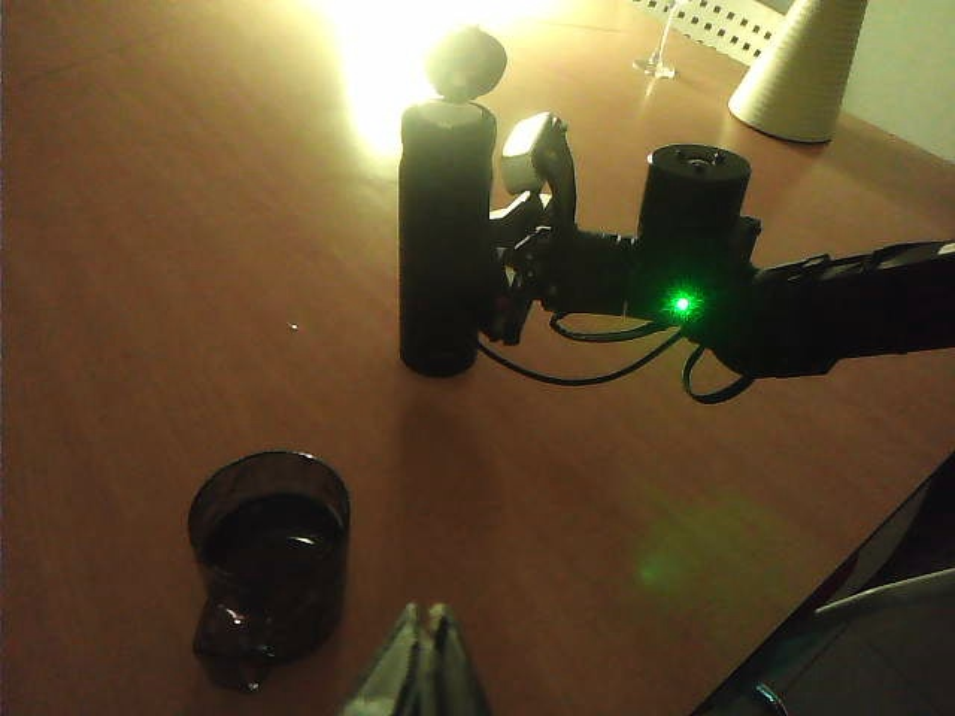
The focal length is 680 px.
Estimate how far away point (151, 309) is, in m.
0.579
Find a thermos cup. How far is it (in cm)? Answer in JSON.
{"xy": [445, 240], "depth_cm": 46.5}
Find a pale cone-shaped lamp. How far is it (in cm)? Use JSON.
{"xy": [805, 67], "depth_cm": 98.9}
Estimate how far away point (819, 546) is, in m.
0.497
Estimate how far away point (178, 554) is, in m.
0.423
